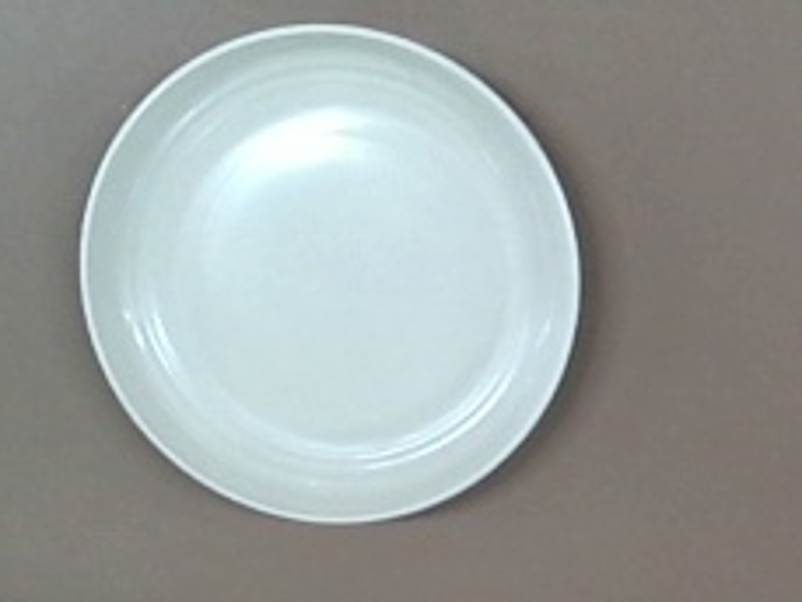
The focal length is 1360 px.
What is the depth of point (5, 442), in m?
0.579
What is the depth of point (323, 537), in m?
0.585
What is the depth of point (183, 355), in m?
0.564
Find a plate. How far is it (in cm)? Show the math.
Pixel: (327, 229)
Edges: (82, 273), (576, 273)
Size in the image = 576 − 82 = 494 px
Actual size ≈ 19.7 cm
Depth = focal length × actual size ÷ size in the image = 1360 × 19.7 ÷ 494 = 54.2 cm
